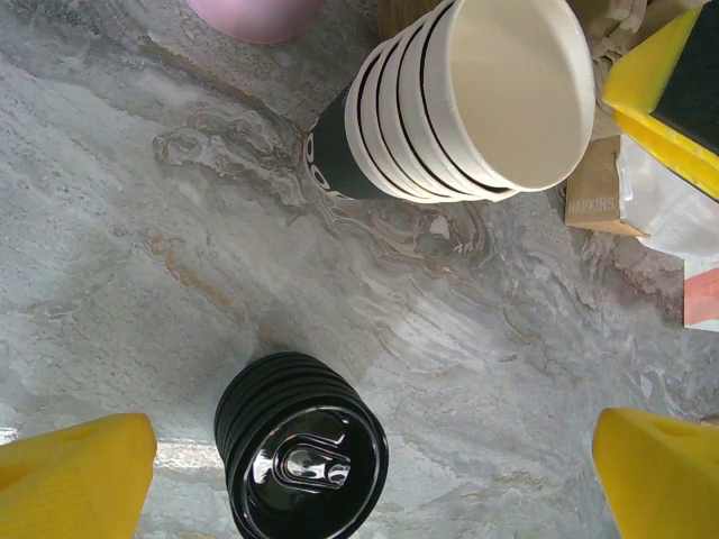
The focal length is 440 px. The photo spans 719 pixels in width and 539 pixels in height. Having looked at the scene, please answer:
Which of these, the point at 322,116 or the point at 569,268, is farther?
the point at 569,268

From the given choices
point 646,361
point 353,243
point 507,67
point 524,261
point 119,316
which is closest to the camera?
point 507,67

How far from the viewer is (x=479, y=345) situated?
0.403 meters

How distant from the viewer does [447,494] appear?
0.393 m

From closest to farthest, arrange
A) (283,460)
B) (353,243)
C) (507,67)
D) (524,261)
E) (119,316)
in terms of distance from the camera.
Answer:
(507,67), (283,460), (119,316), (353,243), (524,261)

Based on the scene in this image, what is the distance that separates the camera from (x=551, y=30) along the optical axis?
188mm

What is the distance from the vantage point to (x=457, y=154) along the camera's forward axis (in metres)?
0.167

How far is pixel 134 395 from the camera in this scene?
0.273 meters

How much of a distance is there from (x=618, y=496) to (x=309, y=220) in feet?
0.873

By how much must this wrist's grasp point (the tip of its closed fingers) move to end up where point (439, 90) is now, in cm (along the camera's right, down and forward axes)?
(2.6, -10.1, 6.9)

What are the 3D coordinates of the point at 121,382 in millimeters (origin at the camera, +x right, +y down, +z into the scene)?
(-150, 69, 269)

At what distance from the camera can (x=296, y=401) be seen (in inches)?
9.09

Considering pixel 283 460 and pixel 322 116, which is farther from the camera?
pixel 322 116

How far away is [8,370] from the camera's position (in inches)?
9.58

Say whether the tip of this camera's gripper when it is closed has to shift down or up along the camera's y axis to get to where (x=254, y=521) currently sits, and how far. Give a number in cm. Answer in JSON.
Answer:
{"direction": "down", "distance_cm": 9.3}

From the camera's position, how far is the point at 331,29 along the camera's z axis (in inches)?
12.80

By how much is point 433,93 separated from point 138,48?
0.204m

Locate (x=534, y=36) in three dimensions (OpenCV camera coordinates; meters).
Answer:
(0.073, -0.101, 0.188)

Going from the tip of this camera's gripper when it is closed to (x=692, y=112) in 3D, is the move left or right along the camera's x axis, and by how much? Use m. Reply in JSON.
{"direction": "right", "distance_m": 0.104}

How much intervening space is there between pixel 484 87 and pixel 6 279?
0.268 m

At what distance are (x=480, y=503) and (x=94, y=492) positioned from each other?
413 mm

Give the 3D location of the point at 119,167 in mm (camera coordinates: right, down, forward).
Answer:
(-149, -62, 265)

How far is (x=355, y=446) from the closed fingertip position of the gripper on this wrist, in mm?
183

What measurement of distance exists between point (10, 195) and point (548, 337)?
44.8cm

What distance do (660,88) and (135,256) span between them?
27.6 cm

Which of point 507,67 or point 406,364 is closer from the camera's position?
point 507,67

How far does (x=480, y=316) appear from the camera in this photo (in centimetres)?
40.3
